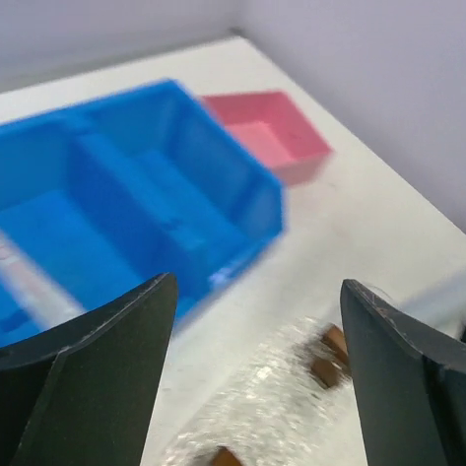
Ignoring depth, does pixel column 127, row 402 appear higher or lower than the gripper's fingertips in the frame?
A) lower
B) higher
A

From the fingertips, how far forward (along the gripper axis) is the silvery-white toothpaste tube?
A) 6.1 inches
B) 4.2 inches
B

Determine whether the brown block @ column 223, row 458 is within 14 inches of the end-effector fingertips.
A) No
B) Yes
B

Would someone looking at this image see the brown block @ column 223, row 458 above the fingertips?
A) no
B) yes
A

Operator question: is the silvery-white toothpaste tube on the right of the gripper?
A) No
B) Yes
A

